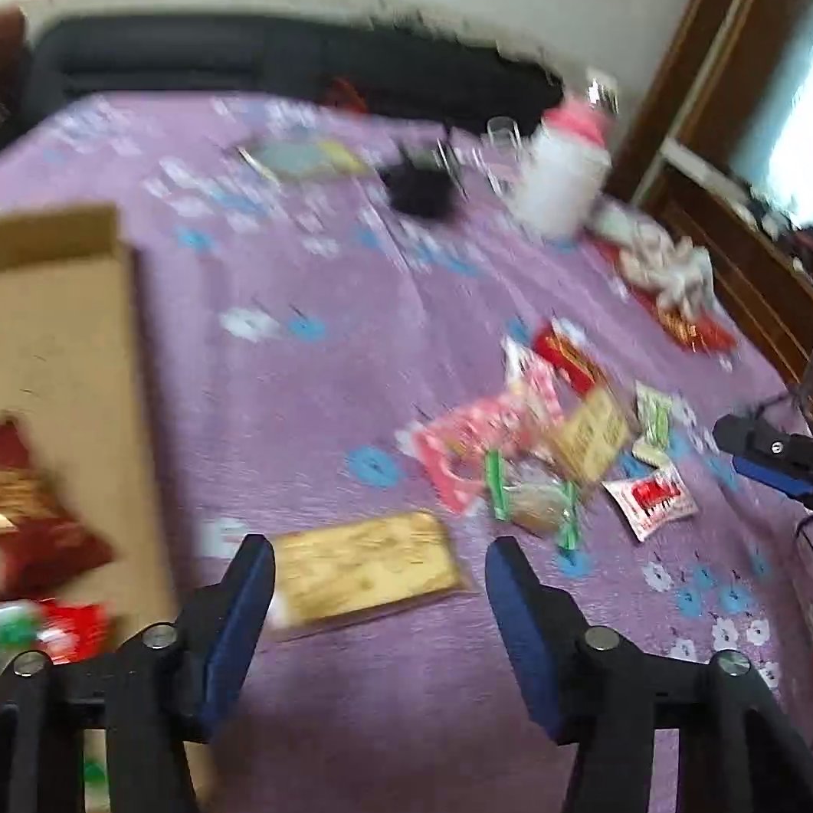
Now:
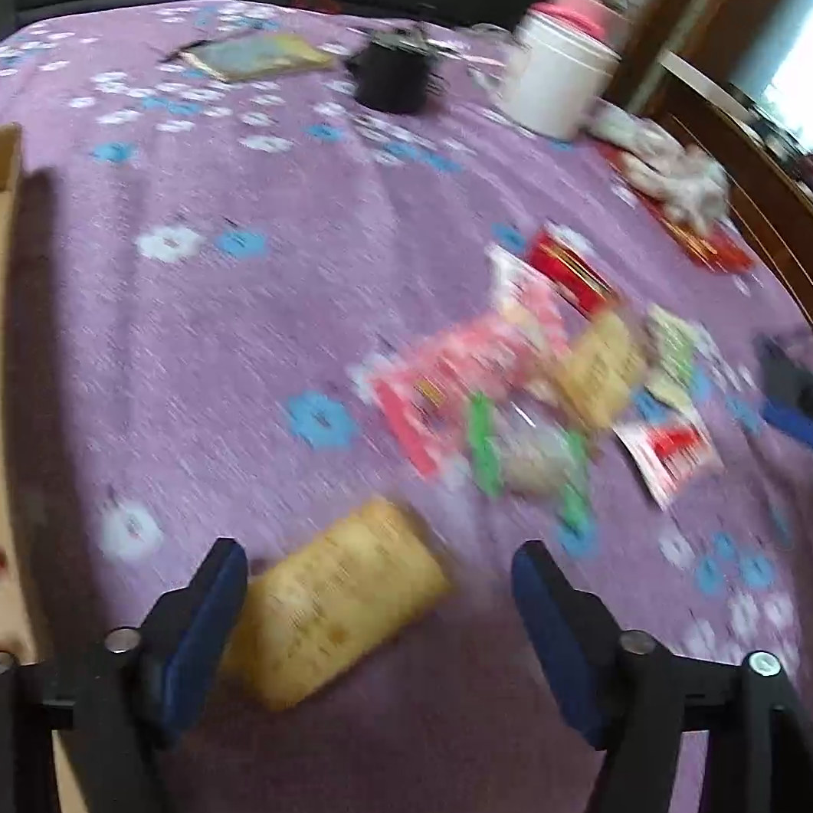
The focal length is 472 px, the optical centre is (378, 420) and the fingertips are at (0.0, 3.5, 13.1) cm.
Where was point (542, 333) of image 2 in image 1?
[542, 406]
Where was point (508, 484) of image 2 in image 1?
[517, 519]
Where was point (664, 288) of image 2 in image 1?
[650, 370]
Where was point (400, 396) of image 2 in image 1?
[435, 450]
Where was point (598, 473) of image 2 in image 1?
[588, 515]
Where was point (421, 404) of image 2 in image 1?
[450, 457]
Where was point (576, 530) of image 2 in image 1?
[571, 558]
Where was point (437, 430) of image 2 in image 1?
[462, 476]
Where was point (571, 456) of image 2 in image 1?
[566, 499]
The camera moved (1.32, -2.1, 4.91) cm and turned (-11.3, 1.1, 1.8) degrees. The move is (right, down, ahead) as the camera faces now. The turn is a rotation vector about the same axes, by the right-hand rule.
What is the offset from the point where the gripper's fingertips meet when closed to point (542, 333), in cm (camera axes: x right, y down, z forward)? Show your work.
Match in image 1: (542, 406)
Lens distortion: too large to triangulate
Depth by eye ≈ 18.4 cm
Right of the camera ≈ 6.8 cm
Down from the camera ≈ -3.6 cm
From the fingertips = (right, down, depth) - fingertips = (6.8, -3.6, 18.4) - (0.0, 3.5, 13.1) = (6.8, -7.1, 5.3) cm
Would closing now pinch that exact spot? no
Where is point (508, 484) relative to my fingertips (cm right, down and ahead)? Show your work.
Match in image 1: (517, 519)
Lens distortion: small
With the camera's turn undone = (517, 519) rotated by (11.3, -1.1, -1.8) degrees = (506, 420)
Disparity in y = 420 - 484 = -64 px
Pixels from centre = 420 - 420 = 0 px
Depth = (focal length * move down - pixels from centre * move ahead) / disparity = (472 * (-2.1) - 0 * 4.91) / (-64) = (-991.2 - 0) / (-64) = -991.2 / (-64) = 15.5 cm
Right of the camera ≈ 4.4 cm
Down from the camera ≈ 2.2 cm
From the fingertips = (right, down, depth) - fingertips = (4.4, 2.2, 15.5) - (0.0, 3.5, 13.1) = (4.4, -1.3, 2.4) cm
Would closing now pinch that exact spot? no
